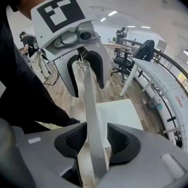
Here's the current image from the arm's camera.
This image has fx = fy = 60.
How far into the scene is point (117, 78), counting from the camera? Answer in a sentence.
That's 4.6 feet.

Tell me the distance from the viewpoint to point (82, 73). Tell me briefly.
About 5.0 feet.

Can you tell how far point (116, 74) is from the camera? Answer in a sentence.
That's 4.9 feet.

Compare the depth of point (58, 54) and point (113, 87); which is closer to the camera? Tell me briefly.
Closer: point (58, 54)

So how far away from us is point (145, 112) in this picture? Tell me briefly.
Depth: 2.6 feet.

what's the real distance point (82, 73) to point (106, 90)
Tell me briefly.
Close to 2.8 feet.

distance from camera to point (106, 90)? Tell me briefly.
Around 3.8 feet.

